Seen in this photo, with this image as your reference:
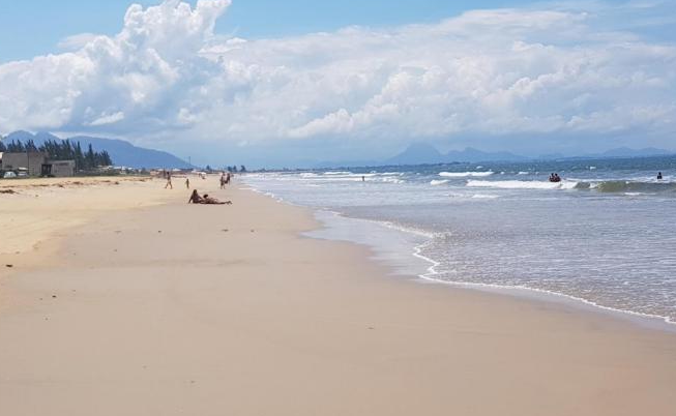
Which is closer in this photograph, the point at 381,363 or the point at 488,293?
the point at 381,363

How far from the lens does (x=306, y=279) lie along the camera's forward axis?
10.8m

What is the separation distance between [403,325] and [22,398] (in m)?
3.72

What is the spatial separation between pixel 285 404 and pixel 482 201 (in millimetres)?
29888

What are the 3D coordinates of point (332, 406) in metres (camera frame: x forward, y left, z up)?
(4.97, 0.04, -1.20)

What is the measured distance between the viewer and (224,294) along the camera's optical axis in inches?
371

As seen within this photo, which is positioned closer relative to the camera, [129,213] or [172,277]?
[172,277]

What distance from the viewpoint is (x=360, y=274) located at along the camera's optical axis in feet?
37.4

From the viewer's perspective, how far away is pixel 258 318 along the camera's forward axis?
791 centimetres

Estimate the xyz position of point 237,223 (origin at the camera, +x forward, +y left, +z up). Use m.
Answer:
(22.76, 2.85, -0.42)

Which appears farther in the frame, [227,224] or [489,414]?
[227,224]

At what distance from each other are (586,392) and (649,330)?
2.38m

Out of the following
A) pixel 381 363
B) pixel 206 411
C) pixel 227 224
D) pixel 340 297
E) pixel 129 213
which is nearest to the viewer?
pixel 206 411

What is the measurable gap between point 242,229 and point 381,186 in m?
45.5

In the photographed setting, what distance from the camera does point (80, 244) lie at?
50.2 feet

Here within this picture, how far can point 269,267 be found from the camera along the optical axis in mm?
12171

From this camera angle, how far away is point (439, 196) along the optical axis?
40.9 m

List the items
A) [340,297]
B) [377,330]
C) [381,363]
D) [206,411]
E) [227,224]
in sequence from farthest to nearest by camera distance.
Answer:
[227,224], [340,297], [377,330], [381,363], [206,411]

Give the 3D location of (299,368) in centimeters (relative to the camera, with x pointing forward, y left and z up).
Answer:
(588, 28, -116)

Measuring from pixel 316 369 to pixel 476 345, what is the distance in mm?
1632

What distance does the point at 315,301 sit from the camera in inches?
352

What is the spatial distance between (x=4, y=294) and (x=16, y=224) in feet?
38.9

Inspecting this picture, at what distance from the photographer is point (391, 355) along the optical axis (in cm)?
639
